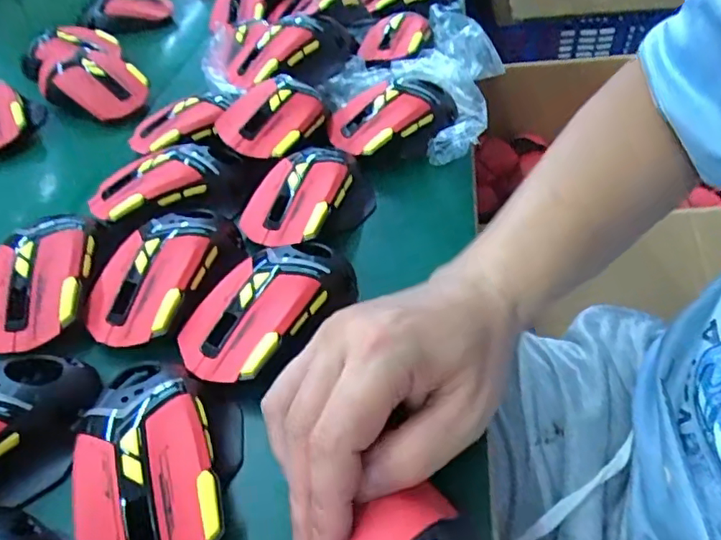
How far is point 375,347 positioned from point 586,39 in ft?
4.282

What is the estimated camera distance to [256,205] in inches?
15.39

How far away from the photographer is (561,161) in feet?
1.114

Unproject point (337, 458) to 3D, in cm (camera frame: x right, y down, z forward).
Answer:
(-0.9, 7.2, 21.2)

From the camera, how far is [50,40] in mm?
611

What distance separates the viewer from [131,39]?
0.687 metres

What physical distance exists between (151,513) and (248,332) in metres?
0.099

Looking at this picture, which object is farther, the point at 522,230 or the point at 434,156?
the point at 434,156

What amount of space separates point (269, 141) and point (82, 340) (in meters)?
0.191

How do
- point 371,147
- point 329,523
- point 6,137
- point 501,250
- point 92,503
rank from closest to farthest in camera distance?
point 329,523, point 92,503, point 501,250, point 371,147, point 6,137

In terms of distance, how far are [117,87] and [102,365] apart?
33.5 cm

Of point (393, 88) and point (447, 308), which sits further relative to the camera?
point (393, 88)

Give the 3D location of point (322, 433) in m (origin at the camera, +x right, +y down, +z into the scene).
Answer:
(-0.015, 0.064, 0.216)

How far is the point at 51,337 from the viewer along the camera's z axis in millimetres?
317

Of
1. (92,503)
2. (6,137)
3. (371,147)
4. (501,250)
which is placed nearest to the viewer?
(92,503)

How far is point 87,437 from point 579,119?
331 millimetres

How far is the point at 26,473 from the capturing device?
0.267m

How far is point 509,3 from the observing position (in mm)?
1167

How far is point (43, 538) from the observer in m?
0.247

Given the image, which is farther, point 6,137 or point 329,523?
point 6,137

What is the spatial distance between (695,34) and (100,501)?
38.1 centimetres

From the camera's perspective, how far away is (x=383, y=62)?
1.715ft

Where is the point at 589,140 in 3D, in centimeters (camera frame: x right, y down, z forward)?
(13.9, -7.9, 33.7)
